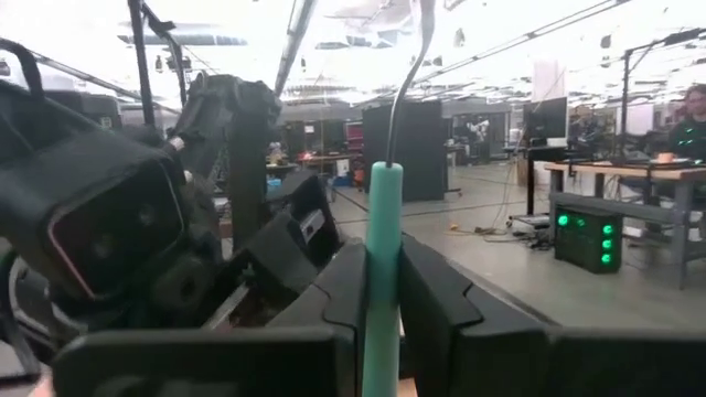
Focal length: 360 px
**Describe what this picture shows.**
A black gripper holds a teal rod-like object with a wire at its top, in a large, bright workshop with robotic equipment on the left and workbenches in the background.

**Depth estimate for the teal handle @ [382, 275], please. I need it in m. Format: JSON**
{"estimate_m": 0.09}

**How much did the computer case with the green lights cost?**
I can't tell its price from the photo.

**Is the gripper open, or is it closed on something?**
The gripper is closed on a teal, rod-like object.

